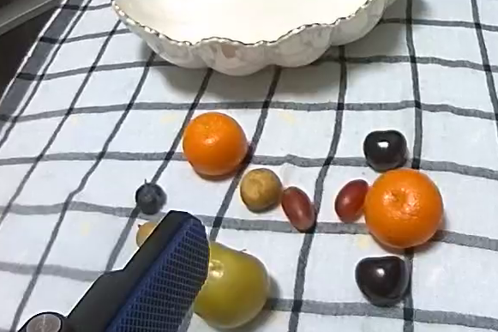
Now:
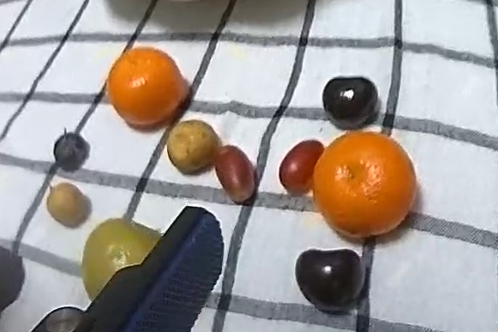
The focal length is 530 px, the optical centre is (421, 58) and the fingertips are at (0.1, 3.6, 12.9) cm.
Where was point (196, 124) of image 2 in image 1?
[265, 171]
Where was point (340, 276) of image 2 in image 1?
[391, 277]
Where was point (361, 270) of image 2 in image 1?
[405, 273]
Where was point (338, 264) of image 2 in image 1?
[389, 267]
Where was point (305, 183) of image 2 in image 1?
[357, 211]
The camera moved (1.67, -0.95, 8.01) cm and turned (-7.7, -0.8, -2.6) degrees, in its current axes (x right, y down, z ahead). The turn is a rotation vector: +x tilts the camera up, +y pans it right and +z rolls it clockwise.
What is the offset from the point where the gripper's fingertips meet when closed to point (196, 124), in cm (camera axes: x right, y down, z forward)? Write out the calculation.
In image 1: (265, 171)
Lens distortion: too large to triangulate
Depth by eye ≈ 24.7 cm
Right of the camera ≈ -11.2 cm
Down from the camera ≈ 3.3 cm
Offset = (right, down, depth) - fingertips = (-11.2, 3.3, 24.7) - (0.1, 3.6, 12.9) = (-11.3, -0.3, 11.8) cm
Would the fingertips close on that exact spot? no
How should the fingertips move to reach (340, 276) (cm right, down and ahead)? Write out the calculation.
In image 1: (391, 277)
Lens distortion: large, but it has little effect on this depth
Corrected for the turn = (391, 277) rotated by (7.7, 0.8, 2.6) degrees = (392, 196)
Shift in y = 196 - 276 = -80 px
Pixels from centre = 196 - 58 = 138 px
Depth = (focal length * move down - pixels from centre * move ahead) / shift = (530 * (-0.95) - 138 * 8.01) / (-80) = (-503.5 - 1105.38) / (-80) = -1608.88 / (-80) = 20.1 cm
Right of the camera ≈ -3.3 cm
Down from the camera ≈ 8.9 cm
Offset = (right, down, depth) - fingertips = (-3.3, 8.9, 20.1) - (0.1, 3.6, 12.9) = (-3.4, 5.3, 7.2) cm
Would the fingertips close on that exact spot? no
